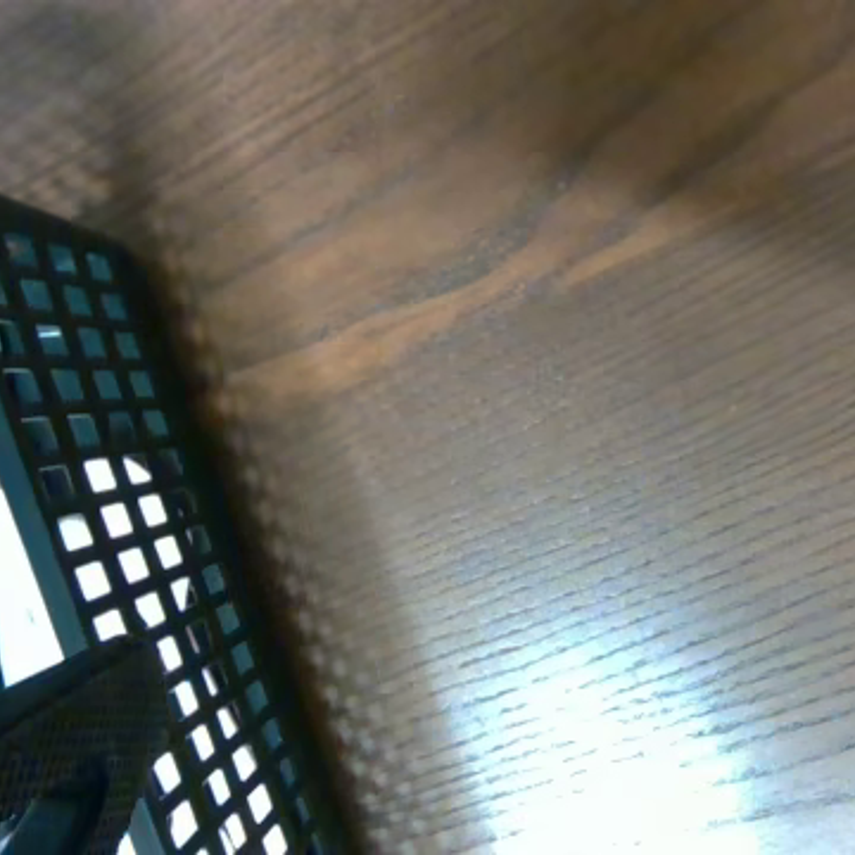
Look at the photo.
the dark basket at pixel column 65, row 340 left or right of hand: left
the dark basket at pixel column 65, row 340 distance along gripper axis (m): 0.12
